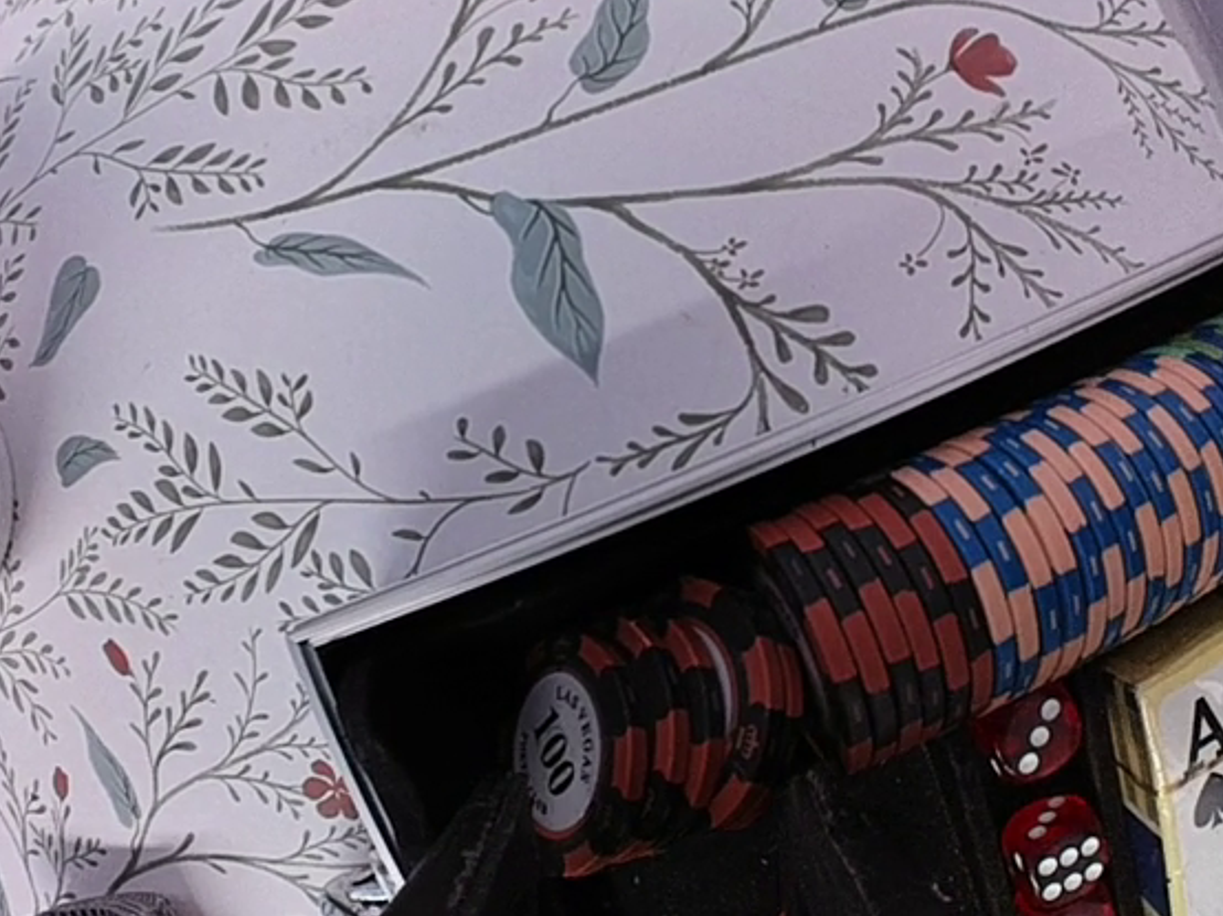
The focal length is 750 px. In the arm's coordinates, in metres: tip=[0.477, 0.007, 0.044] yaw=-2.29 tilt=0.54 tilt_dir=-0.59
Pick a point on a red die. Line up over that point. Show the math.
Red die: at (1029, 740)
Where the gripper would land: (658, 800)
Offset right in the image ≈ 0.059 m
Offset up in the image ≈ -0.001 m
Image right, in the arm's axes = (cos(yaw), sin(yaw)) = (cos(-2.29), sin(-2.29)) = (-0.659, -0.752)
Image up, in the arm's axes = (-sin(yaw), cos(yaw)) = (0.752, -0.659)
Move = offset right · image right + offset up · image up = 0.059 · (-0.659, -0.752) + (-0.001) · (0.752, -0.659) = (-0.040, -0.044) m
Target = tip + move = (0.477, 0.007) + (-0.040, -0.044) = (0.437, -0.037) m
Length of the move = √((-0.040)² + (-0.044)²) = 0.059 m
Lined up to begin with (within 0.02 m)? 0.059 ≥ 0.02, so no
